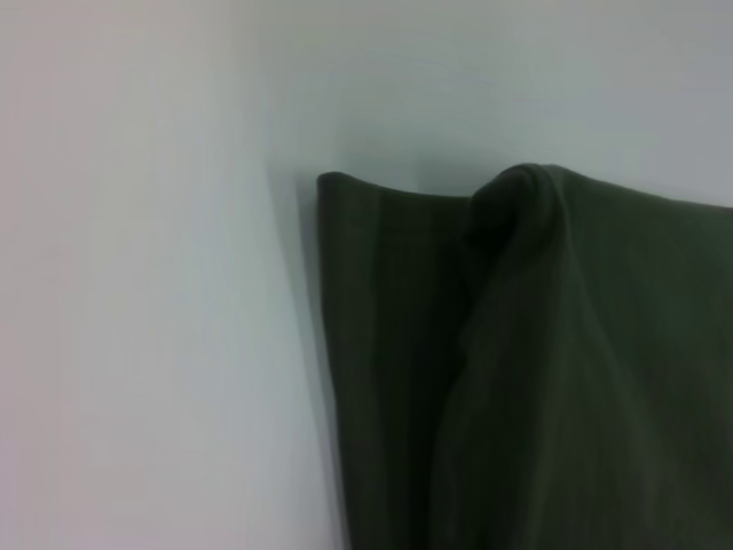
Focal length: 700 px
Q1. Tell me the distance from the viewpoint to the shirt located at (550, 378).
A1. 18.9 cm

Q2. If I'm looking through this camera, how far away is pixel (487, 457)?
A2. 18.4 cm

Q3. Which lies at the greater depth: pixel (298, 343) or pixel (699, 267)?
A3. pixel (699, 267)

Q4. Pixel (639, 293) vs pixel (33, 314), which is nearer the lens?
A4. pixel (33, 314)

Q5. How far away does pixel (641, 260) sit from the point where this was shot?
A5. 24.0 cm

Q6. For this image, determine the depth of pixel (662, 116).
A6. 31.6 cm

